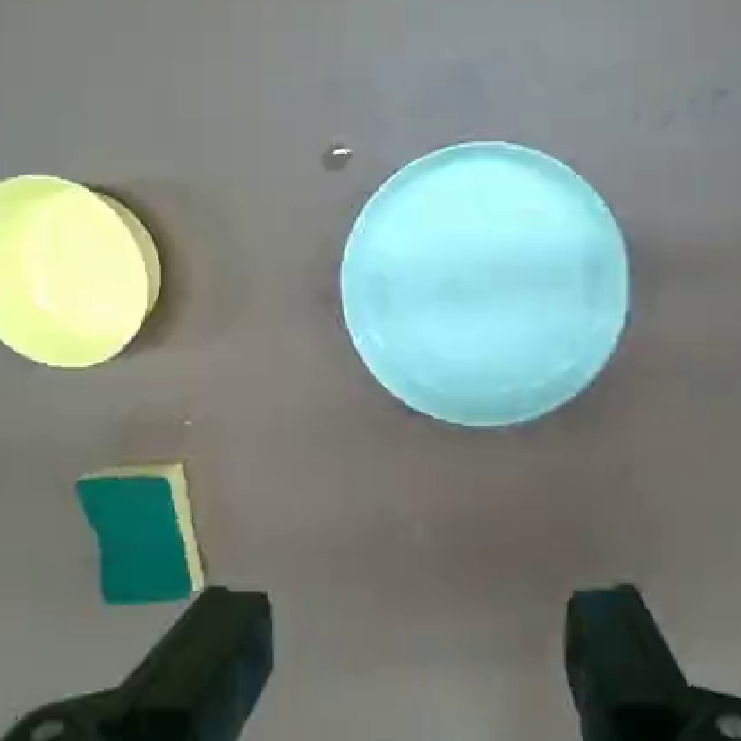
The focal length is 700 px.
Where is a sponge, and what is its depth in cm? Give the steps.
Position in the image: (140, 532)
Opposite edges: (96, 543), (191, 526)
Apparent size = sqrt((191 - 96)^2 + (543 - 526)^2) = 97 px
Physical size ≈ 7.1 cm
Distance = focal length * physical size / apparent size = 700 * 7.1 / 97 = 51.2 cm
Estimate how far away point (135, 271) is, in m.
0.46
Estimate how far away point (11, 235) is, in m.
0.44
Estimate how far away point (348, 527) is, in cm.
52.2
